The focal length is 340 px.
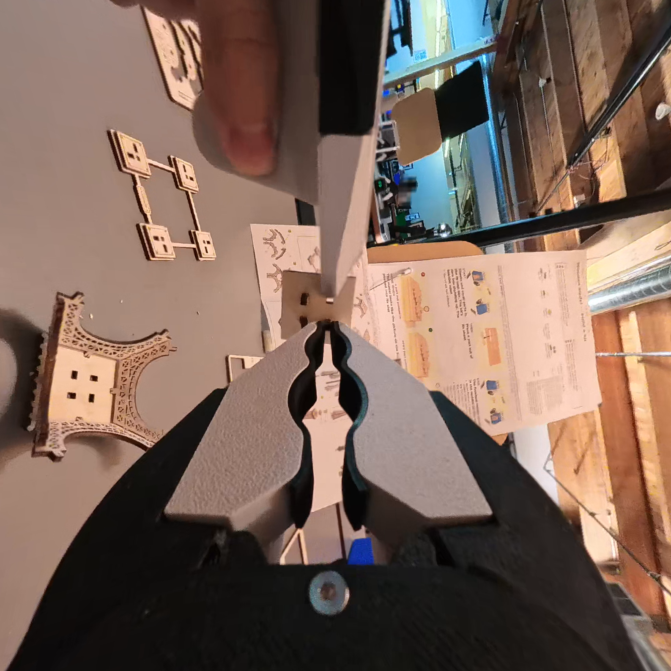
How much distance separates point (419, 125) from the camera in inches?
74.81

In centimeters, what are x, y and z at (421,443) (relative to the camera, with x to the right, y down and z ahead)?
(2.0, 2.5, 7.8)

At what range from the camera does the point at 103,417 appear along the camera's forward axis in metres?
0.185

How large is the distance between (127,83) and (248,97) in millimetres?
234

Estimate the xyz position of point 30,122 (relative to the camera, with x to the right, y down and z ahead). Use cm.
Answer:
(-15.8, -11.0, 18.1)

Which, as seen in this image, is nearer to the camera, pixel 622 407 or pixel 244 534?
pixel 244 534

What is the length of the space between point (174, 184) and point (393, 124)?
2008mm

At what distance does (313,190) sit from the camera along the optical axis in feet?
0.382

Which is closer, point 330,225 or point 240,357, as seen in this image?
point 330,225

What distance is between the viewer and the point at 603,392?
16.043ft

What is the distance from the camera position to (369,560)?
549mm

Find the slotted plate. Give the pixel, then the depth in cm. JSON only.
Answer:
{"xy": [302, 301], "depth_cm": 15.4}

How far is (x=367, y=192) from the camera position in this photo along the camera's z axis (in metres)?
0.115

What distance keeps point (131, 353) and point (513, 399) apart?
555 millimetres

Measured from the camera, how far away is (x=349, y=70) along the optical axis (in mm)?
88

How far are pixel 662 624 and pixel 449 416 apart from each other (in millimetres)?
7088

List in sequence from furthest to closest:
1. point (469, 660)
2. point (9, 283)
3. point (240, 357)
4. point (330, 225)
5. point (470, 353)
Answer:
point (470, 353) > point (240, 357) > point (9, 283) > point (330, 225) > point (469, 660)

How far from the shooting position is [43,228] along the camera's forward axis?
177mm
